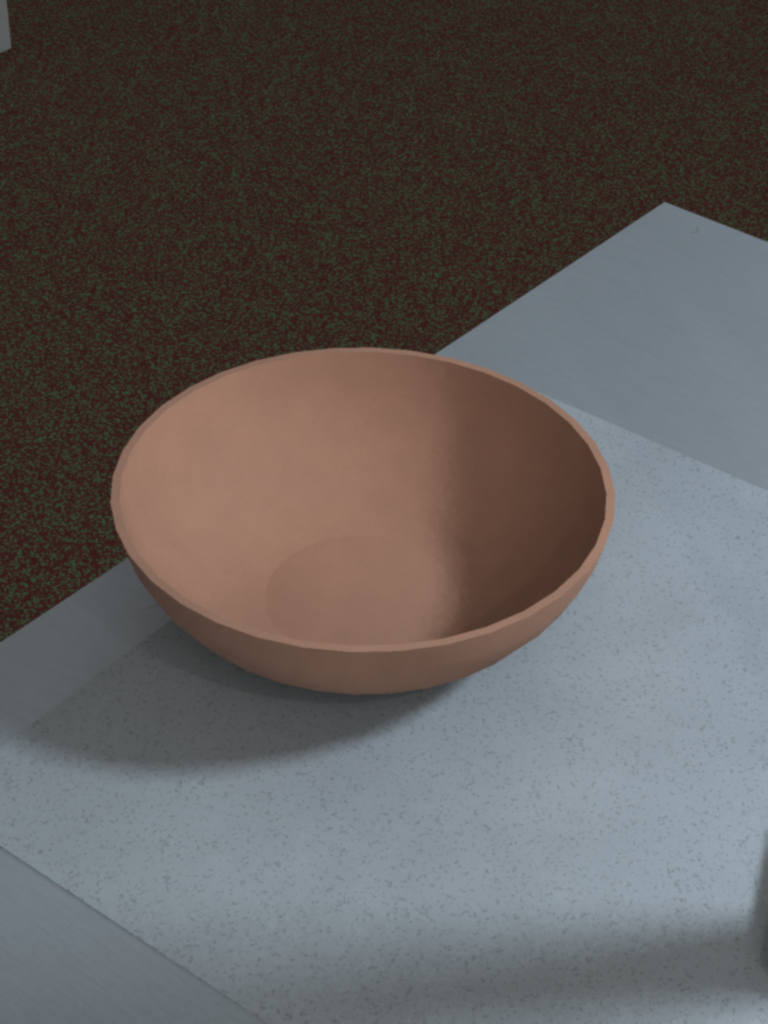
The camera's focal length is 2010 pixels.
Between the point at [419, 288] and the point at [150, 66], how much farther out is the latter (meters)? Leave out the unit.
0.41
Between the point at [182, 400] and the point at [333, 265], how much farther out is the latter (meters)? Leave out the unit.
1.40
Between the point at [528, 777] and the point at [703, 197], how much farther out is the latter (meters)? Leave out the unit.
1.60
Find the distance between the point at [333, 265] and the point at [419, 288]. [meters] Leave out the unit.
0.10
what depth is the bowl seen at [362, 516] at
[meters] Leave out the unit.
0.76
